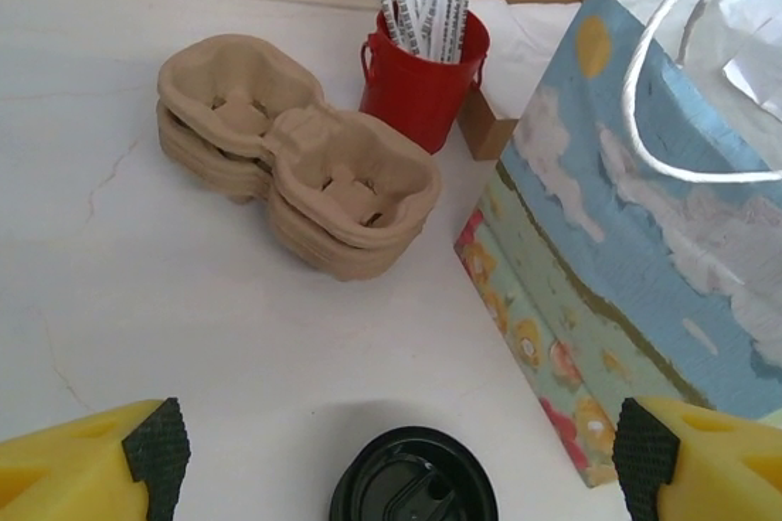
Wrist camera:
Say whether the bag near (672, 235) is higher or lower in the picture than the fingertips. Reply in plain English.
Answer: In the picture, the bag near (672, 235) appears higher than the fingertips.
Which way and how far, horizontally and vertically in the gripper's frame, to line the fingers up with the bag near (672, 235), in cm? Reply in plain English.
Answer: It's 13 centimeters right and 5 centimeters down.
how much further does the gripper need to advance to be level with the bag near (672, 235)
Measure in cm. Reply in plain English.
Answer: That'd be 17 centimeters.
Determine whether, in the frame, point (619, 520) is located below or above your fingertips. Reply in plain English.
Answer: Point (619, 520) appears below the fingertips in the frame.
